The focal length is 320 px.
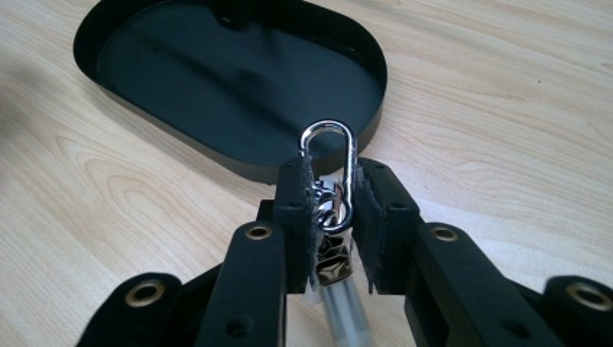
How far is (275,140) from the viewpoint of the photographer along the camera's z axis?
0.799ft

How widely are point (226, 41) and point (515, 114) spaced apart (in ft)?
0.840

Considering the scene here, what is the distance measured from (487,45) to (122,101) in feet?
1.022

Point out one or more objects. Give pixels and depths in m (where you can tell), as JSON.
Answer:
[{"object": "tray", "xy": [239, 80], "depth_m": 0.276}, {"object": "silver carabiner keychain", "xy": [330, 177]}]

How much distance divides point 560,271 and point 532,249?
0.68 inches

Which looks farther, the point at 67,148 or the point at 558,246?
the point at 67,148

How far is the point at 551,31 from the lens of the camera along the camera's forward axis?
0.268 metres

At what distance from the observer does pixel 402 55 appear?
0.273 metres

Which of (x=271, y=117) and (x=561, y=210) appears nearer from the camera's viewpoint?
(x=561, y=210)

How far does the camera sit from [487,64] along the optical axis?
0.848 feet

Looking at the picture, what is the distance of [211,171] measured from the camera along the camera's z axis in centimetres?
23.9

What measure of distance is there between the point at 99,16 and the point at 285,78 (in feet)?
0.662

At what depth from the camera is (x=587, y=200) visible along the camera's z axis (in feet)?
0.659

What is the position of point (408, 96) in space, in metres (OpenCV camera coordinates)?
(0.082, -0.062, 0.252)

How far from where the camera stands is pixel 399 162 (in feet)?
0.742

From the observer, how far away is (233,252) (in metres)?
0.064

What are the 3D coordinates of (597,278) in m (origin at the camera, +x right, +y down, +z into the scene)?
(0.168, 0.061, 0.181)
